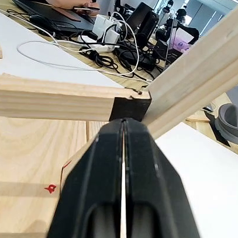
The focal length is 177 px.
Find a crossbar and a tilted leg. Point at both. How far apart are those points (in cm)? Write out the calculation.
Crossbar: pixel (25, 97), depth ≈ 10.2 cm
Tilted leg: pixel (217, 61), depth ≈ 9.9 cm
Gap in the image plane ≈ 11.0 cm
Depth gap = 10.2 − 9.9 = 0.3 cm
Straight-line distance = √(gap in the image plane² + depth gap²) = √(11.0² + 0.3²) = 11.0 cm
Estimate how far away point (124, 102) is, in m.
0.12
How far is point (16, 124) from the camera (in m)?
0.23
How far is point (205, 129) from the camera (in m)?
0.56
